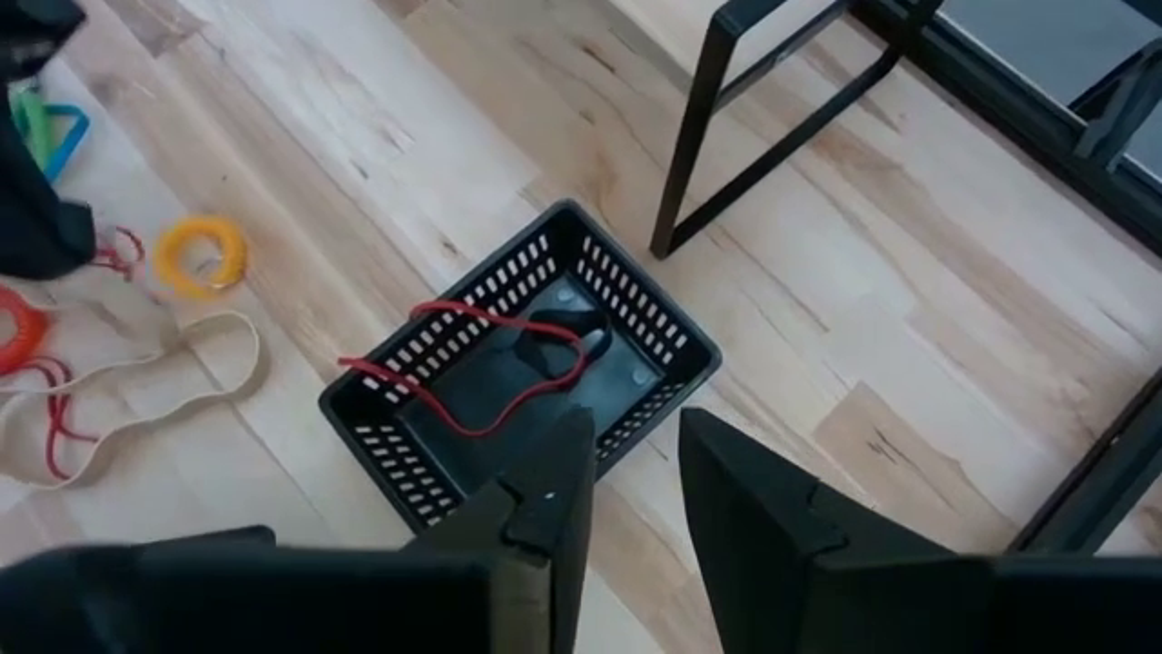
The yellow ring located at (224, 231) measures 5.4 cm across.
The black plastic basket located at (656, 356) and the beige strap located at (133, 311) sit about 29.8 cm from each other.
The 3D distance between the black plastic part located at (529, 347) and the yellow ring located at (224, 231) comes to 19.5 cm.
